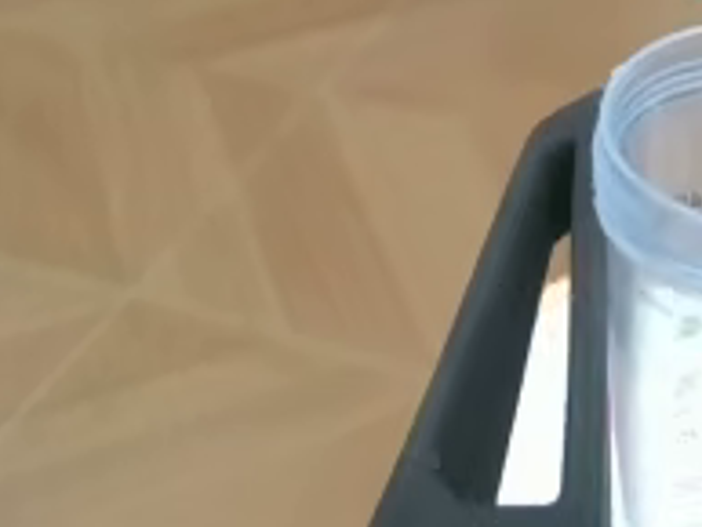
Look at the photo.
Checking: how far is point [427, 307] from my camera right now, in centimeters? 130.6 cm.
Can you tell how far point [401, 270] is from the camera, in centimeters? 135.3 cm.
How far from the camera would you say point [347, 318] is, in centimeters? 131.8 cm.
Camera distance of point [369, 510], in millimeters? 1136 mm.
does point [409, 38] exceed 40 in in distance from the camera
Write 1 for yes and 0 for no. 1
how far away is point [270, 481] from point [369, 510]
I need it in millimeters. 106 mm.
